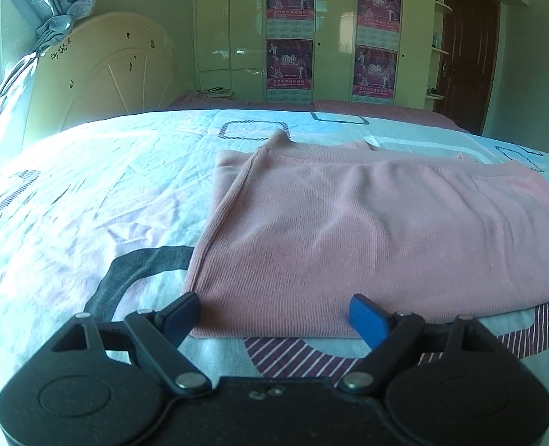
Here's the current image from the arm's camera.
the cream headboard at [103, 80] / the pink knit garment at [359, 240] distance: 116.4 centimetres
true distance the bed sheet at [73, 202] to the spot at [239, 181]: 17.7 centimetres
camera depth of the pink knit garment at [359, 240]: 19.9 centimetres
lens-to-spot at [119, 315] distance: 14.1 centimetres
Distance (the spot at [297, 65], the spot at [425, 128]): 198.0 centimetres
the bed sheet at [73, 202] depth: 23.9 centimetres
